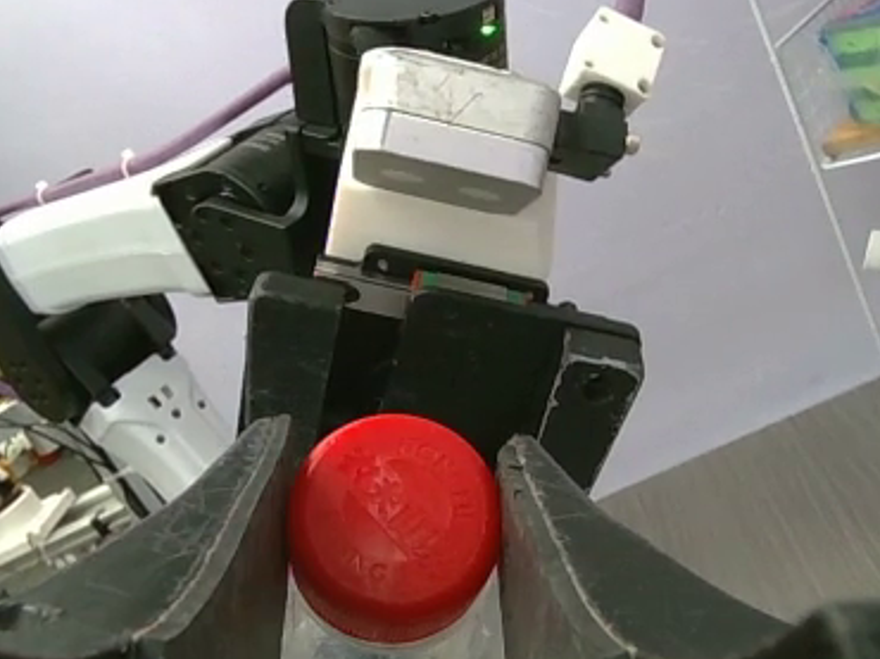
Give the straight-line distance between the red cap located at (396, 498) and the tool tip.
28 millimeters

